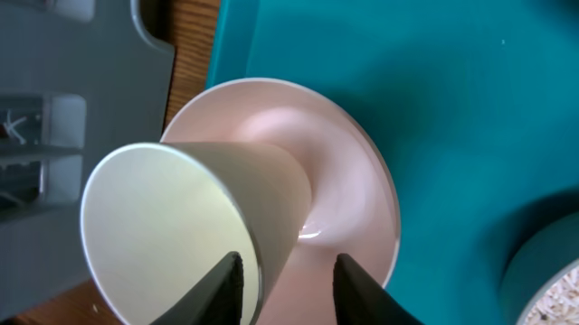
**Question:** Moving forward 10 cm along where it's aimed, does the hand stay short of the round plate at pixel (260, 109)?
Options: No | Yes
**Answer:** No

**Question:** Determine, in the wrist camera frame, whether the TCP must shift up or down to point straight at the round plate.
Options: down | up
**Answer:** up

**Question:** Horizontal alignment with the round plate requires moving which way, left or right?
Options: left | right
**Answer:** left

